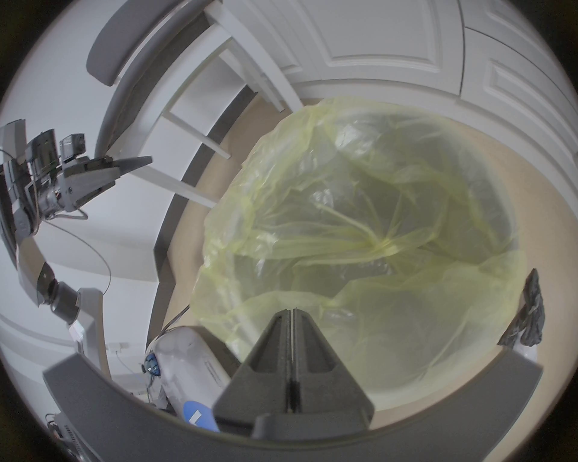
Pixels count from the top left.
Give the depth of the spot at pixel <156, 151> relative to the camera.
Its depth is about 0.582 metres.
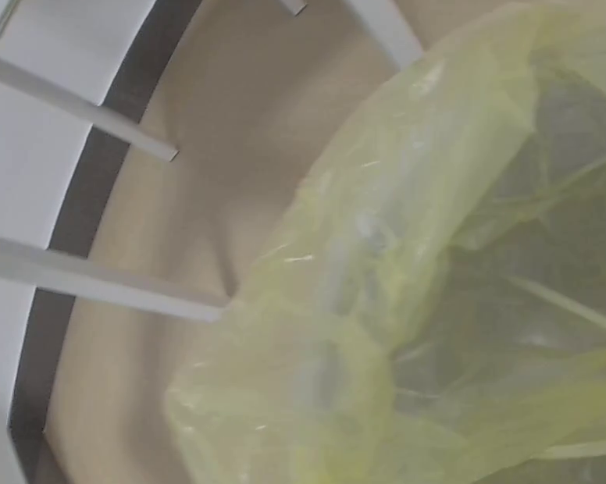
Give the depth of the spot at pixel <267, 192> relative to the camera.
Its depth is about 0.534 metres.
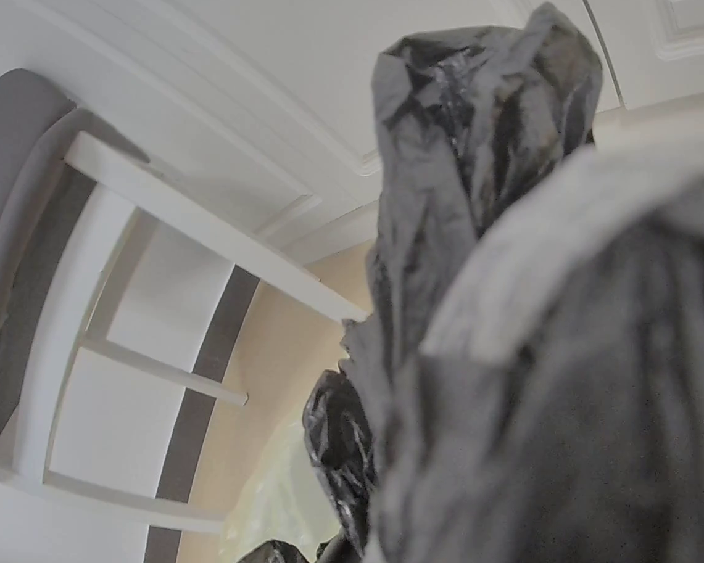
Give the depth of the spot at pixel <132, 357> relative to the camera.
Its depth is about 0.578 metres.
